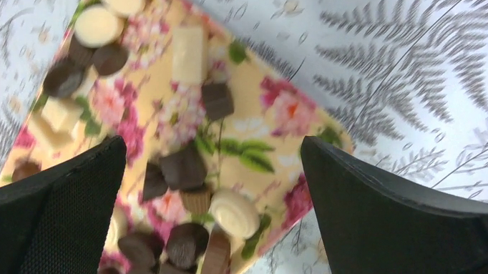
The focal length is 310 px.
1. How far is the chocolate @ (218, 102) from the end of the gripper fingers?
About 2.0 in
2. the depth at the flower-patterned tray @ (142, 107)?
About 9.2 in
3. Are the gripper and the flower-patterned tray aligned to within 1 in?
Nope
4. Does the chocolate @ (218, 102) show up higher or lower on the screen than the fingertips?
Higher
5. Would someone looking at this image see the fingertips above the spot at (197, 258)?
Yep
